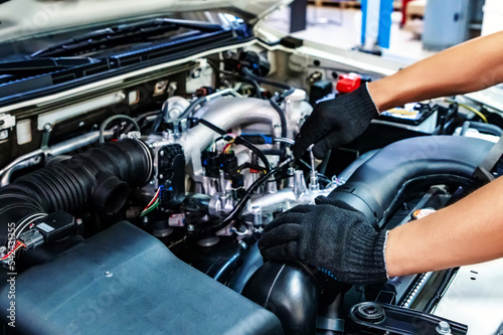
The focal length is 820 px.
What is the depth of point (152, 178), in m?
1.56
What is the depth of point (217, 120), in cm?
166.1
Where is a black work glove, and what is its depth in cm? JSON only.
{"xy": [328, 241], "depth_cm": 122.6}
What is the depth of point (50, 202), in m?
1.39
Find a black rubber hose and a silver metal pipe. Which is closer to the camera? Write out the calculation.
Black rubber hose: at (248, 196), depth ≈ 148.8 cm
Silver metal pipe: at (223, 121), depth ≈ 167.0 cm
Compare the depths: 148.8 < 167.0
Answer: black rubber hose
